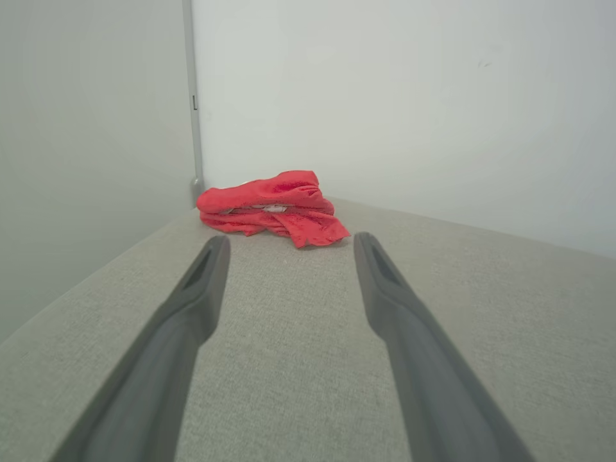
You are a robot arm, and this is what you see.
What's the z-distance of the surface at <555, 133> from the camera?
58.2 cm

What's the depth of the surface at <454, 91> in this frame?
61.0 cm

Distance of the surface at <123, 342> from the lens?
26.7 cm

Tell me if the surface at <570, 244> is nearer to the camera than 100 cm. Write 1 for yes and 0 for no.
1

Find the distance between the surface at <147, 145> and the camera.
69.1 cm

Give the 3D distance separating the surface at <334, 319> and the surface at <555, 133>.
59.9 cm

